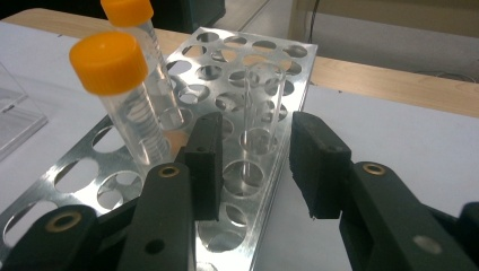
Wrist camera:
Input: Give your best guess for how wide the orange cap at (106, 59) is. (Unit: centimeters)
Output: 2.0 cm
